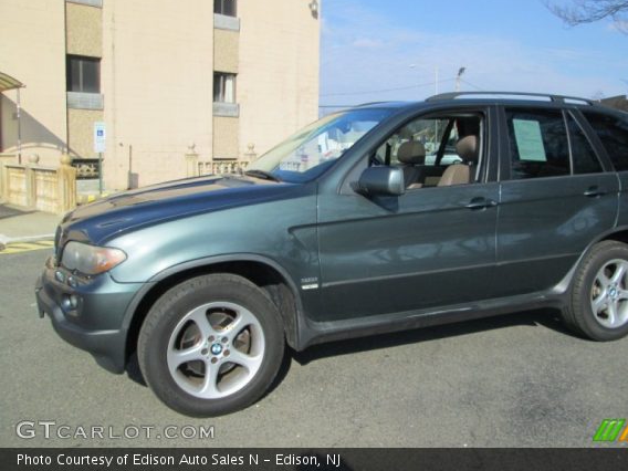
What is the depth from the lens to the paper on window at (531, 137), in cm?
432.4
